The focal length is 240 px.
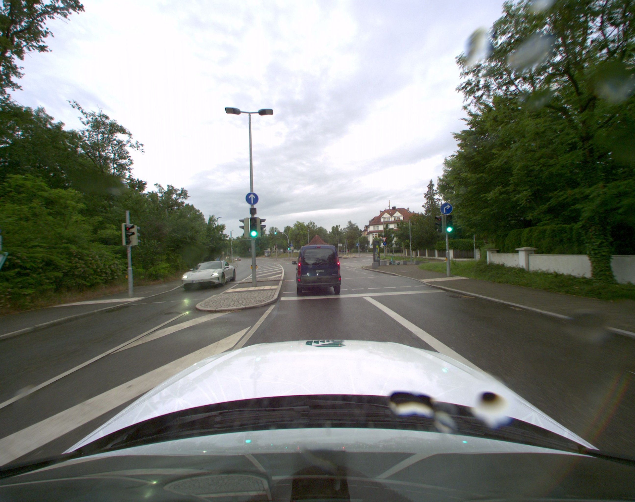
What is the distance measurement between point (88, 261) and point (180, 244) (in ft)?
29.5

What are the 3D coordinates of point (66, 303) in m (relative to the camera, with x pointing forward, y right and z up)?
(9.91, -10.67, -2.20)

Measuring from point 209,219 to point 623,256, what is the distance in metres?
40.0

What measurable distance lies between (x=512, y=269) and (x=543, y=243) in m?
1.47

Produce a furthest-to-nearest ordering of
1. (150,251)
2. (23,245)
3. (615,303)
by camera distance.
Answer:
(150,251)
(23,245)
(615,303)

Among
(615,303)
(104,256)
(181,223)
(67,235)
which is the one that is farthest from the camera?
(181,223)

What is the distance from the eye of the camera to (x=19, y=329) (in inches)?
225

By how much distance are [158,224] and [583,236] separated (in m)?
22.5

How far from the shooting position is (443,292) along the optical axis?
8.29m

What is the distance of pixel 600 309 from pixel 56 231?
19.1m

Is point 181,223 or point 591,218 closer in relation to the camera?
point 591,218

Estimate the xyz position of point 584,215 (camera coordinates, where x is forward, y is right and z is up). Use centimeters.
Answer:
(670, 740, 95)

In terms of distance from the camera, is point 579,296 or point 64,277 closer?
point 579,296

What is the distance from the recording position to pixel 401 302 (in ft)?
23.1

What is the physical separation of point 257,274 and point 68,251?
10.9 m

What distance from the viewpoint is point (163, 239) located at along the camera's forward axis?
60.1ft

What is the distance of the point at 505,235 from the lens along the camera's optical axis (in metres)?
11.7

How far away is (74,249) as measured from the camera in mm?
10474

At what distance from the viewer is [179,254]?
20.8 meters

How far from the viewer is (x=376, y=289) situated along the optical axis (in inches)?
371

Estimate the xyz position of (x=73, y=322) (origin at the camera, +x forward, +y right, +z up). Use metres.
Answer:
(6.67, -6.98, -2.02)

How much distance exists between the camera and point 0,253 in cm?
823

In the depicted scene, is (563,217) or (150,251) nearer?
(563,217)
